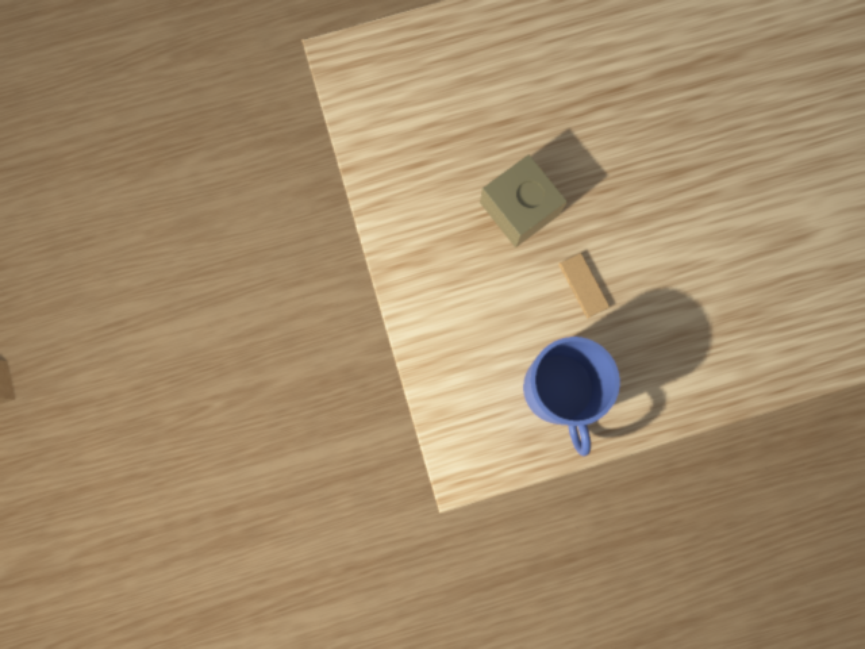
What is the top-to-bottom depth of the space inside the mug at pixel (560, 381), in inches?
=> 4
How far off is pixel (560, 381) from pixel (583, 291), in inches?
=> 4
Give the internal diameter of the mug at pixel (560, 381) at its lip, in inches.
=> 3
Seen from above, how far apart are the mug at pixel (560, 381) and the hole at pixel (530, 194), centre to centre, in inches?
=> 9
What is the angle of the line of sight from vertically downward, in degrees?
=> 9
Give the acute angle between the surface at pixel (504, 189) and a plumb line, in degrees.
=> 90
